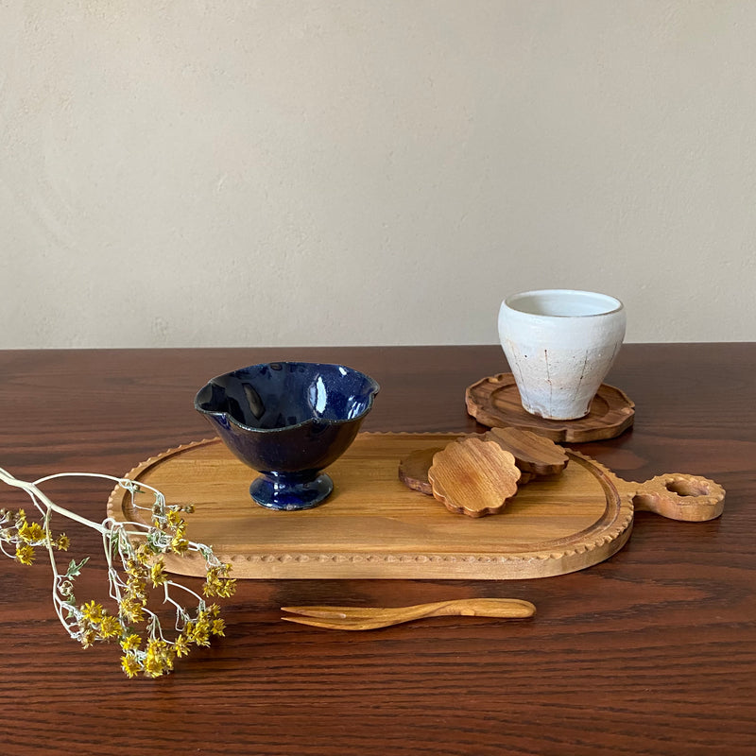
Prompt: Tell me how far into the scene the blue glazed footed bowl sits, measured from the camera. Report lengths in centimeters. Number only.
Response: 79.8

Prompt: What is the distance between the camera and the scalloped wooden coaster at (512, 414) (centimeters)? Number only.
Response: 91.1

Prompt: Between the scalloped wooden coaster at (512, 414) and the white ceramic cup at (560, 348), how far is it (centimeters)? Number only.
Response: 7.3

